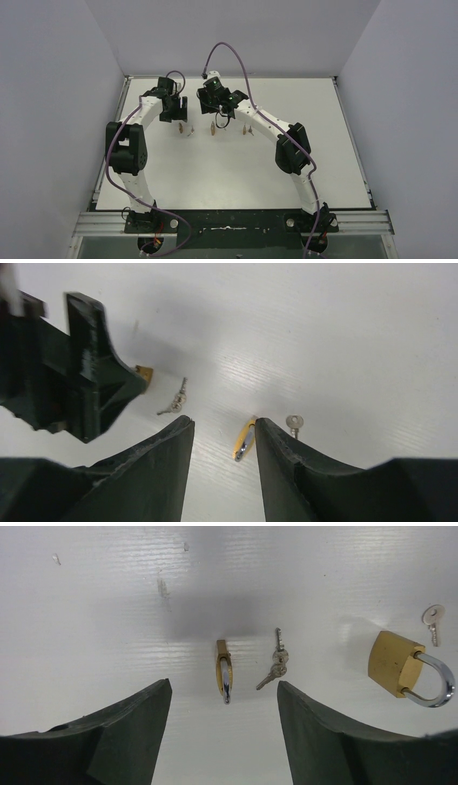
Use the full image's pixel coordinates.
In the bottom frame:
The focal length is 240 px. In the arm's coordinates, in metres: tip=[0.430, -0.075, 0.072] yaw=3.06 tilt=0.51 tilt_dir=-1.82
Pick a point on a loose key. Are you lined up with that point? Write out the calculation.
Loose key: pixel (433, 617)
Spot straight below the gripper: (222, 670)
Gap right in the picture ≈ 0.196 m
Gap up in the picture ≈ 0.025 m
Picture right, in the arm's axes = (cos(yaw), sin(yaw)) = (cos(3.06), sin(3.06)) = (-0.997, 0.082)
Picture up, in the arm's axes = (-sin(yaw), cos(yaw)) = (-0.082, -0.997)
Move = gap right × picture right + gap up × picture up = 0.196 × (-0.997, 0.082) + 0.025 × (-0.082, -0.997) = (-0.197, -0.009) m
Target = tip + move = (0.430, -0.075) + (-0.197, -0.009) = (0.233, -0.084) m
Length of the move = √((-0.197)² + (-0.009)²) = 0.197 m
Lined up (within 0.02 m)? 0.197 ≥ 0.02, so no
